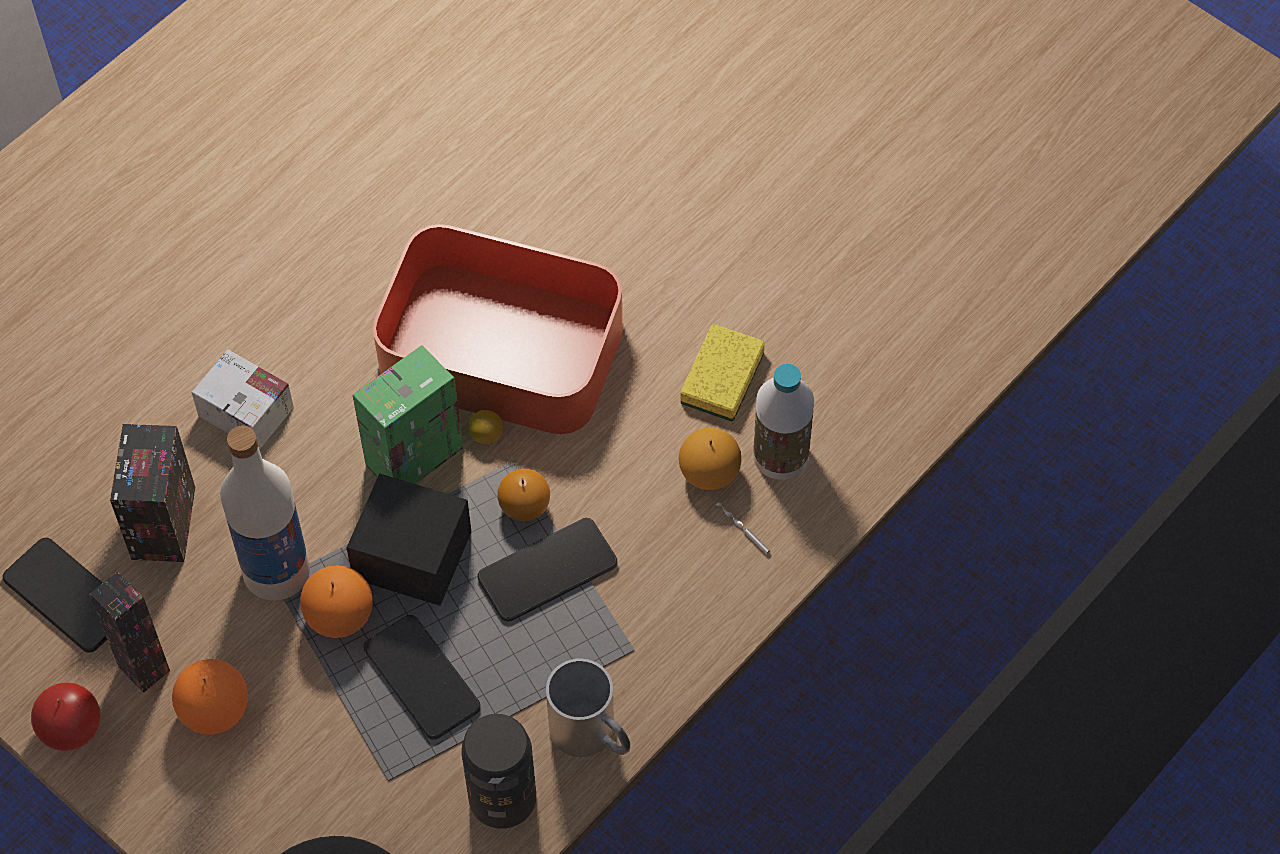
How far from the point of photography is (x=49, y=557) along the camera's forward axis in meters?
3.09

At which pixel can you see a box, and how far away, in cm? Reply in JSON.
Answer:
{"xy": [130, 631], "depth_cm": 289.6}

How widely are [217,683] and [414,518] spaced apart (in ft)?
0.94

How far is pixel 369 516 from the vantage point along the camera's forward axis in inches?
119.40

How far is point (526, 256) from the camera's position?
3222 millimetres

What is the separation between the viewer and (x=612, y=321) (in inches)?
124.26

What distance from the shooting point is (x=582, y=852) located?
12.166 ft

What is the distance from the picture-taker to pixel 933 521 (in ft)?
13.00

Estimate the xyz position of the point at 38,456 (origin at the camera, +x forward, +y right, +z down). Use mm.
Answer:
(3165, -699, 34)

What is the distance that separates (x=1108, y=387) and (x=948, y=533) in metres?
0.35

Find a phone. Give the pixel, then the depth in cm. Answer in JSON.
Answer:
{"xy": [58, 591], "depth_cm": 306.8}

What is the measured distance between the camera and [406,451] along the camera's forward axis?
3.07 m

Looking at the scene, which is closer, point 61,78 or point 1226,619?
point 1226,619

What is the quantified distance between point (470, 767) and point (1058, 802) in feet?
2.53

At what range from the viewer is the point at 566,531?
3101 mm

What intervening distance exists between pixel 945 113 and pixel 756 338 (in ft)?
1.40

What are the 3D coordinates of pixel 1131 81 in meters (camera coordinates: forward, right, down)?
(3.430, 0.619, -0.435)

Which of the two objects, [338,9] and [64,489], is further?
[338,9]

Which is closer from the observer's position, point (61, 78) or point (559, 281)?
point (559, 281)
